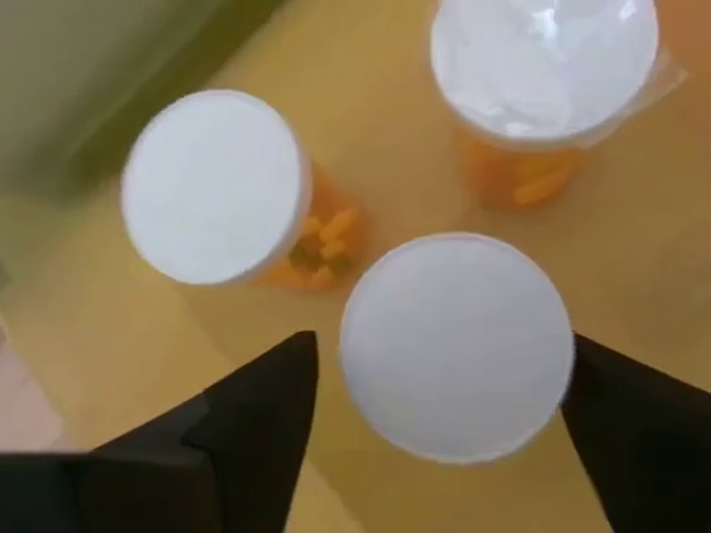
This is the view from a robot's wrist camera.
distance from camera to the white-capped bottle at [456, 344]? Approximately 9.1 centimeters.
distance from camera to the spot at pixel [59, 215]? Approximately 17.5 centimeters.
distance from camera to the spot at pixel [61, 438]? Approximately 18.8 centimeters.
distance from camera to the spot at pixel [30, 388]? Approximately 19.4 centimeters.
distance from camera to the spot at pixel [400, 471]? Approximately 15.4 centimeters.
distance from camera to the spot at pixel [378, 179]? Approximately 16.8 centimeters.
